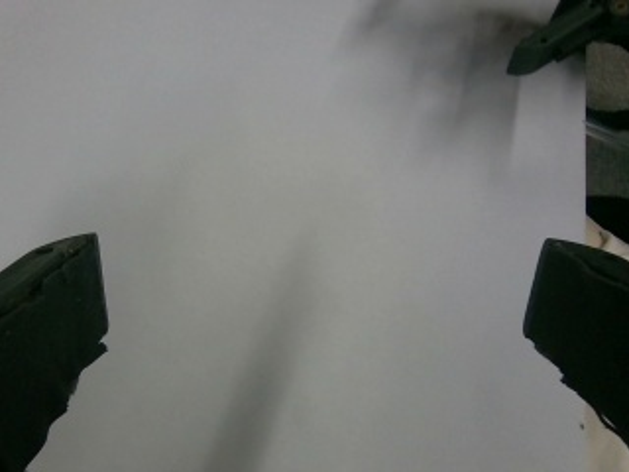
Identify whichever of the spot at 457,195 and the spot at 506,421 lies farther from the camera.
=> spot at 457,195
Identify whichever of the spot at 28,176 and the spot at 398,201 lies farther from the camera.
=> spot at 398,201
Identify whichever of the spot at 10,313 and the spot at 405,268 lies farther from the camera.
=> spot at 405,268
